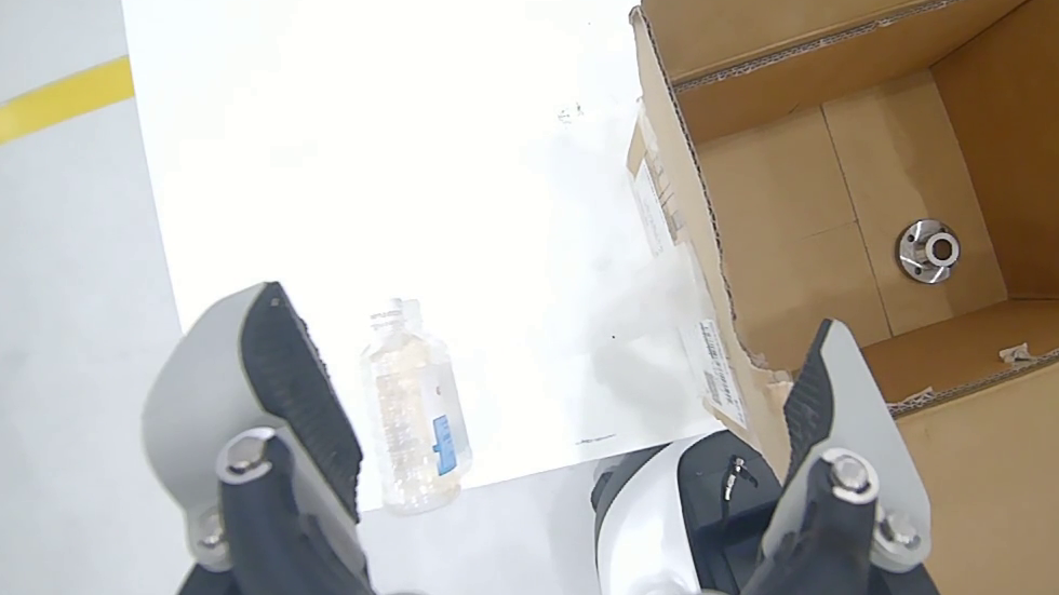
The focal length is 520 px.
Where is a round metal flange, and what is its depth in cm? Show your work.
Pixel: (928, 249)
Edges: (905, 230), (950, 275)
Span in the image = sqrt((950 - 905)**2 + (275 - 230)**2) = 64 px
True span ~ 5.5 cm
Depth = focal length * true span / span in the image = 520 * 5.5 / 64 = 44.7 cm
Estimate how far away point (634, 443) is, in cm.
47.4
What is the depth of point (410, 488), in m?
0.45
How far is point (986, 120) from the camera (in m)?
0.41
